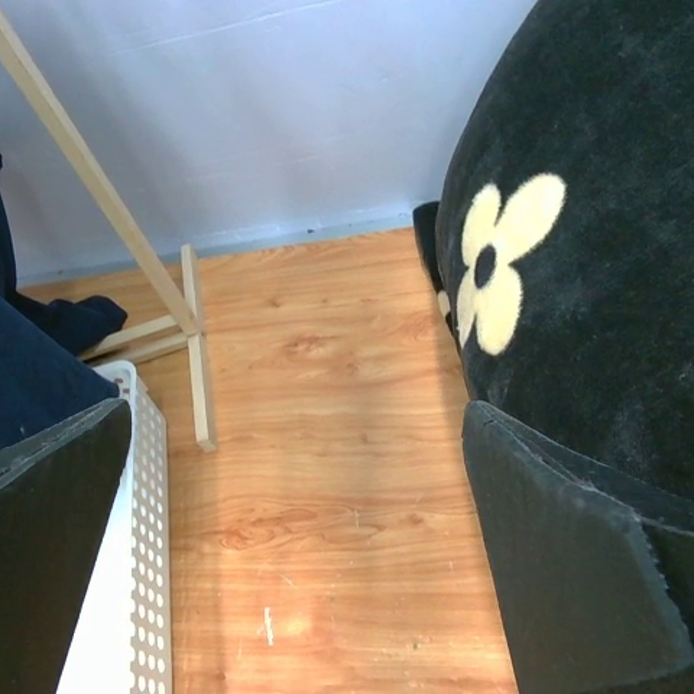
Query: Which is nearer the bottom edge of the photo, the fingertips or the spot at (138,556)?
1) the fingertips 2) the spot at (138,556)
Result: 2) the spot at (138,556)
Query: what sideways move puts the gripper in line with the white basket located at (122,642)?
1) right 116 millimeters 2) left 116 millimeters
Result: 2) left 116 millimeters
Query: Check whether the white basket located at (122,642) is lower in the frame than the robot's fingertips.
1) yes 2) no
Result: 1) yes
